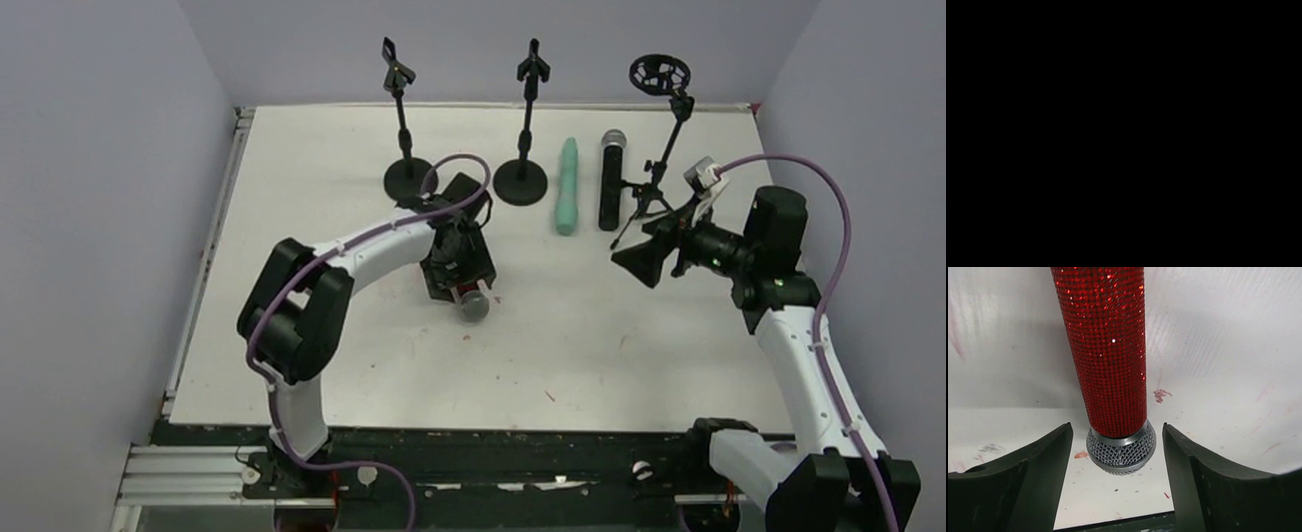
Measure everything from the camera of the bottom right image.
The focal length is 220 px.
### Give the depth of pixel 1069,320 relative to the camera. In inches, please. Tell me briefly.
3.8 in.

### What's the extra depth of pixel 1096,512 beyond pixel 988,322? In inches, please. Tell me briefly.
About 6.9 in further away.

### Depth-wise, the red microphone located at 1109,349 or pixel 1044,329: which comes first? Tell me briefly.
It's the red microphone located at 1109,349.

### Which one is deeper in the image, pixel 1178,389 or pixel 967,358? Tell me briefly.
My answer is pixel 1178,389.

